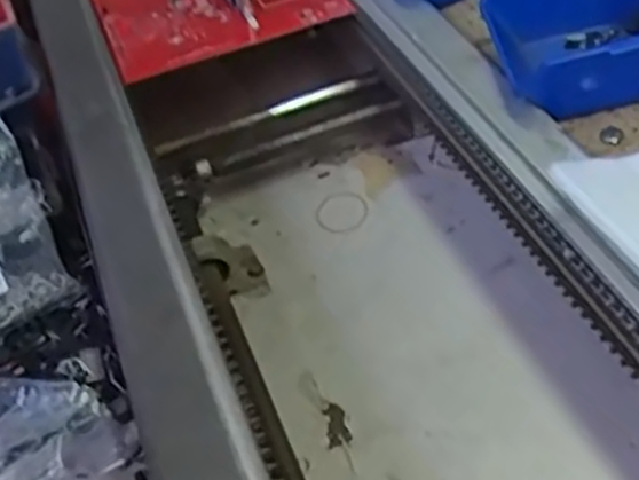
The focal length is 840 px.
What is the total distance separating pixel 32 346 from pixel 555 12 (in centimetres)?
42.9

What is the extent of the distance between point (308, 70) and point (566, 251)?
1.571 feet

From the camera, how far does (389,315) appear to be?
1.995ft

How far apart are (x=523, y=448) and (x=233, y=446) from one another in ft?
0.645

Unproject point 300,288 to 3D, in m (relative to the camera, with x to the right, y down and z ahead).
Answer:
(-0.014, 0.037, 0.643)

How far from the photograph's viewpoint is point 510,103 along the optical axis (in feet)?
1.787

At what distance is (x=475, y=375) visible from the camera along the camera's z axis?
21.68 inches

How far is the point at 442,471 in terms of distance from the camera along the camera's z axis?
19.92 inches

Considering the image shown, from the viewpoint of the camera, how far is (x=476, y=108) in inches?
21.63

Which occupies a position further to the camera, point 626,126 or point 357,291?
point 357,291

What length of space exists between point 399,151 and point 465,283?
0.166m

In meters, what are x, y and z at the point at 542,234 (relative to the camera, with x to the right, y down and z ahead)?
(0.134, -0.003, 0.498)

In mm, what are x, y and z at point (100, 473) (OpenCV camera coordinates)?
(-115, 123, 452)

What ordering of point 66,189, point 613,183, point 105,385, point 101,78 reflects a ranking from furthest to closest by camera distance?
point 101,78 > point 66,189 > point 105,385 > point 613,183

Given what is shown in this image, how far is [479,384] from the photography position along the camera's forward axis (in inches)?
21.46

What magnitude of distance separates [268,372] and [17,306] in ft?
0.550

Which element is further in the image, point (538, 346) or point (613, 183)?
point (538, 346)

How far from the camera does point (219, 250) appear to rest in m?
0.627

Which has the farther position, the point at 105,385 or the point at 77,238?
the point at 77,238

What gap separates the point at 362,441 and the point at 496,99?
9.38 inches

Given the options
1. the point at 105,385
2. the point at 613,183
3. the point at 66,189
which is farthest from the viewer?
the point at 66,189

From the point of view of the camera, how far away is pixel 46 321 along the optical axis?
56.3 cm

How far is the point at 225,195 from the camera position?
723 mm
